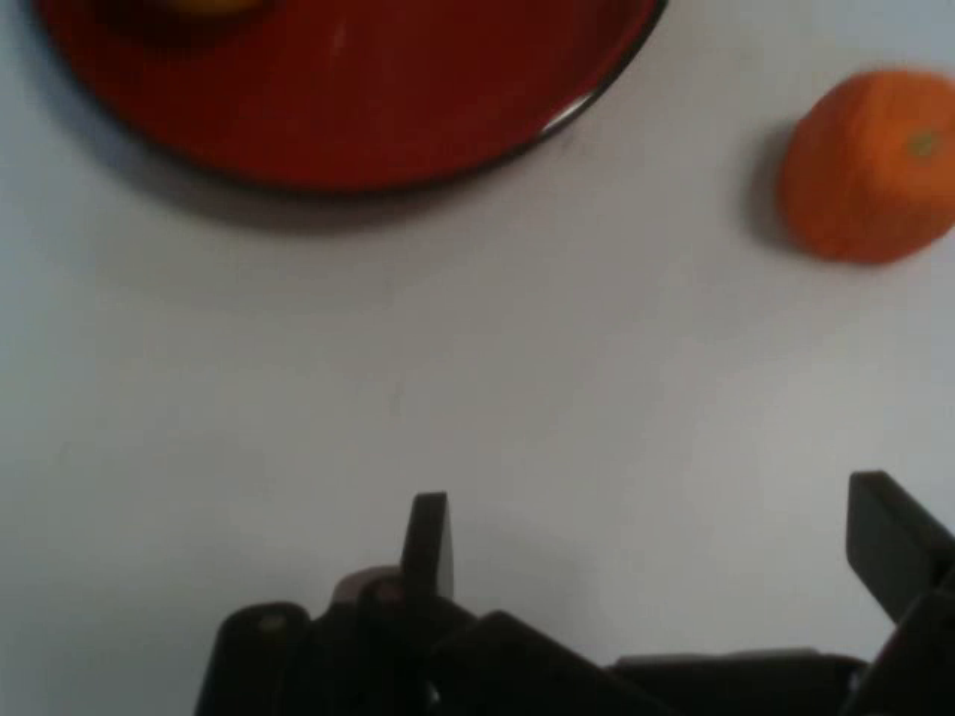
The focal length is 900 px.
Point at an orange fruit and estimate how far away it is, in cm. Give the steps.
Pixel: (870, 166)
Edge pixels: (864, 72), (864, 263)
Apparent span = 263 - 72 = 191 px
Real span ~ 6.6 cm
Distance from the camera = focal length * real span / apparent span = 900 * 6.6 / 191 = 31.1 cm
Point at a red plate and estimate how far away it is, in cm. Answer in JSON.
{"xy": [373, 88], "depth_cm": 32.4}
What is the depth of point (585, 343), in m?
0.319
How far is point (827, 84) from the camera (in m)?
0.338
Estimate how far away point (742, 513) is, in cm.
31.1
